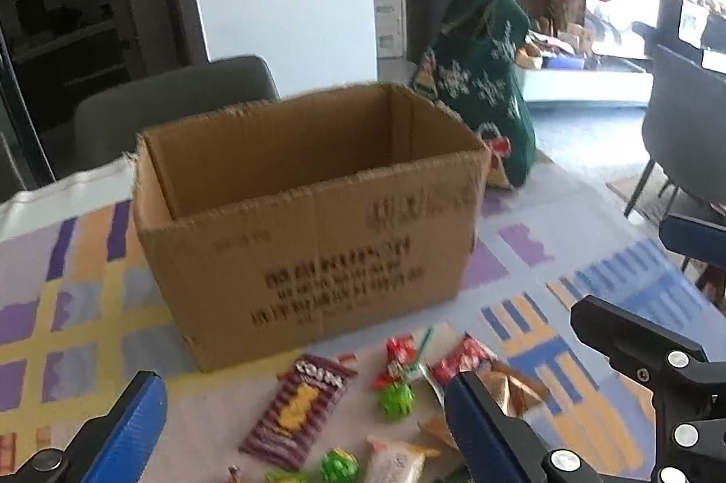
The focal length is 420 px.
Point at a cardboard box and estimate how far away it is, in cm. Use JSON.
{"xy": [293, 222], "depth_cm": 24.1}
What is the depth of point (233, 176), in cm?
36.8
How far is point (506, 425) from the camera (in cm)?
8.5
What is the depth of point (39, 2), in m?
2.39
